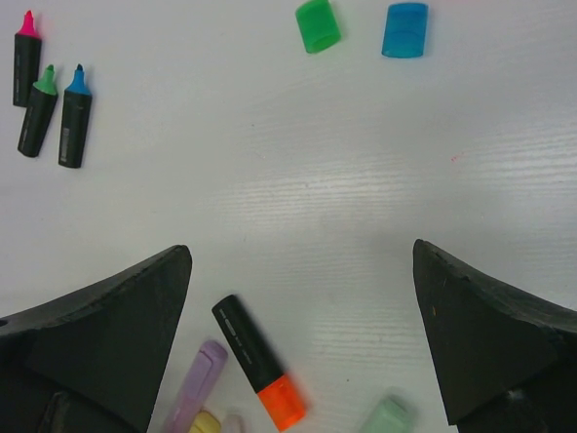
[request] Give the horizontal offset in the image from the fingertips to the pastel purple pen @ (x=211, y=359). Report lengths in inches. No need to be exact.
[reply] left: 3 in
[request] From the wrist camera view, how far is the blocky orange cap from the fingertips, in inches? No need to be exact.
[reply] 7 in
[request] Guess how far the pastel purple pen @ (x=211, y=359) is from the lens. Report lengths in inches. No need to be exact.
[reply] 12 in
